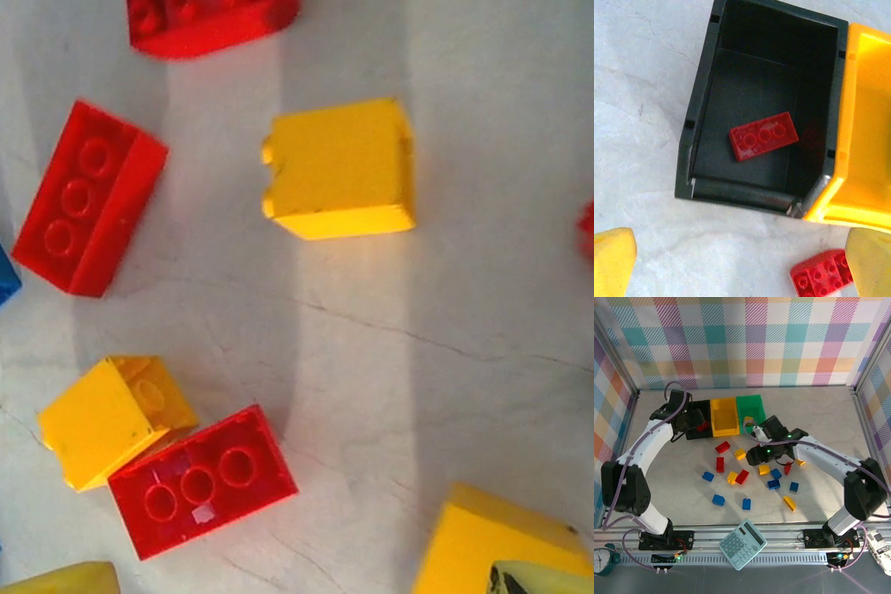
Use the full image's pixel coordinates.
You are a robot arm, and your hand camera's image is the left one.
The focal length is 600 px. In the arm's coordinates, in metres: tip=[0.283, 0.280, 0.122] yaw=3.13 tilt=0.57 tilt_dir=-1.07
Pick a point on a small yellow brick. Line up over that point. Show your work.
Small yellow brick: at (116, 420)
Going straight down, the gripper lands at: (401, 481)
Gap right in the image ≈ -0.090 m
Gap up in the image ≈ 0.021 m
Image right, in the arm's axes = (cos(yaw), sin(yaw)) = (cos(3.13), sin(3.13)) = (-1.000, 0.012)
Image up, in the arm's axes = (-sin(yaw), cos(yaw)) = (-0.012, -1.000)
Move = gap right × image right + gap up × image up = -0.090 × (-1.000, 0.012) + 0.021 × (-0.012, -1.000) = (0.090, -0.022) m
Goal = tip + move = (0.283, 0.280) + (0.090, -0.022) = (0.373, 0.258) m
Distance to move = √(0.090² + (-0.022)²) = 0.093 m
Lined up to begin with (within 0.02 m)? 0.093 ≥ 0.02, so no
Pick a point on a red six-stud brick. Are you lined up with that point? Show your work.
Red six-stud brick: at (201, 480)
Going straight down, the gripper lands at: (401, 481)
Gap right in the image ≈ -0.064 m
Gap up in the image ≈ 0.000 m
Image right, in the arm's axes = (cos(yaw), sin(yaw)) = (cos(3.13), sin(3.13)) = (-1.000, 0.012)
Image up, in the arm's axes = (-sin(yaw), cos(yaw)) = (-0.012, -1.000)
Move = gap right × image right + gap up × image up = -0.064 × (-1.000, 0.012) + 0.000 × (-0.012, -1.000) = (0.064, -0.001) m
Goal = tip + move = (0.283, 0.280) + (0.064, -0.001) = (0.347, 0.279) m
Distance to move = √(0.064² + (-0.001)²) = 0.064 m
Lined up (within 0.02 m)? 0.064 ≥ 0.02, so no
